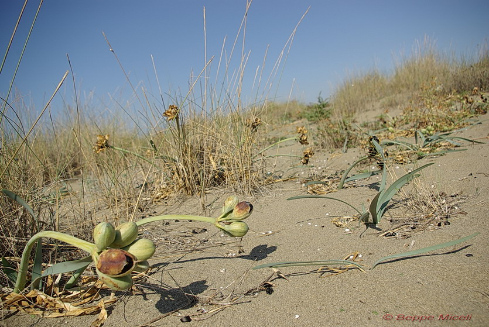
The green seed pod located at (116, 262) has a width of 3 cm.
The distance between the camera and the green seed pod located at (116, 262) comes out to 37 cm.
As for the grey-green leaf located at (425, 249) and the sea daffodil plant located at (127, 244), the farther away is the grey-green leaf.
